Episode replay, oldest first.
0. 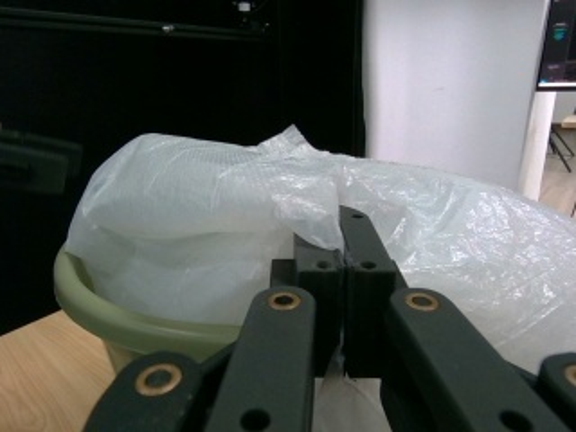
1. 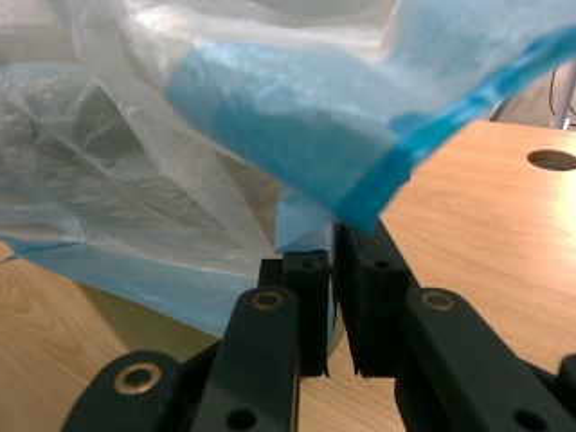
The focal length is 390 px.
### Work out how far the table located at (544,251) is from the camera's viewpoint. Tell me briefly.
About 30.6 centimetres from the camera.

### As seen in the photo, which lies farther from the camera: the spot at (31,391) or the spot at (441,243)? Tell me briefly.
The spot at (441,243) is deeper.

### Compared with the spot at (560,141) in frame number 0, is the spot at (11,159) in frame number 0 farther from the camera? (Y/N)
N.

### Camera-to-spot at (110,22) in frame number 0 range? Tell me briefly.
Estimated at 106.2 centimetres.

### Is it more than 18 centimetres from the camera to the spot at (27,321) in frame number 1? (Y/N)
Y.

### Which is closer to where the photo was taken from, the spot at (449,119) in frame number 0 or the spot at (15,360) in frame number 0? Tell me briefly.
The spot at (15,360) in frame number 0, I think.

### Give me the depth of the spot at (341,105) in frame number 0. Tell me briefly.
152.2 centimetres.

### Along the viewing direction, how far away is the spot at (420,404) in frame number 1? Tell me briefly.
Around 6.4 centimetres.

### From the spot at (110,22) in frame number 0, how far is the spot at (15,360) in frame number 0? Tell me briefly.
Around 95.4 centimetres, point to point.

